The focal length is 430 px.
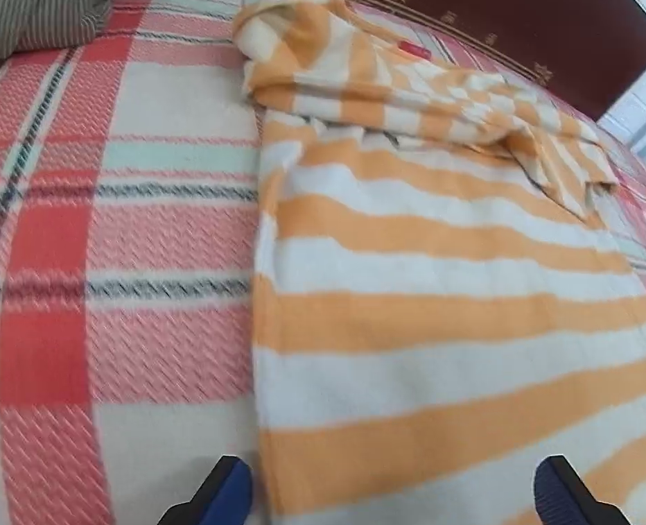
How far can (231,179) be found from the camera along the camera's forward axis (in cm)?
18.4

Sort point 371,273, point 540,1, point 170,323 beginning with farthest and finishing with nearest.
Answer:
point 540,1
point 371,273
point 170,323

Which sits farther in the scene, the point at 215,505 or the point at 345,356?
the point at 345,356

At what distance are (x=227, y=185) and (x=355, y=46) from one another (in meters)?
0.13

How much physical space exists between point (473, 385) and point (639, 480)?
0.394 feet

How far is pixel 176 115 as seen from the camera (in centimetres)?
20.1

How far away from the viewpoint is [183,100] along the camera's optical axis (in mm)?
211

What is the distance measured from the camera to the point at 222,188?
0.588 ft

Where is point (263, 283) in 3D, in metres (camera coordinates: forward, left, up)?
(0.150, 0.021, -0.007)

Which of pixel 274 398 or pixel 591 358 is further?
pixel 591 358

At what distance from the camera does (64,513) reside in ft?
0.28

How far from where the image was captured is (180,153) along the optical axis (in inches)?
7.27

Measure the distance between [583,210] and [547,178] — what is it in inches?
2.15

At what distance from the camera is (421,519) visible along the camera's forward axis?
4.45 inches

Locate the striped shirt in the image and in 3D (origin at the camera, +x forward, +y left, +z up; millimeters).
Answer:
(448, 346), at (162, -49, -33)

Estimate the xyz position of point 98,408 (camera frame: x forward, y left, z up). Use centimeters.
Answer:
(10.7, 6.7, -3.8)

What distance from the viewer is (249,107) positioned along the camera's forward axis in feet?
0.74
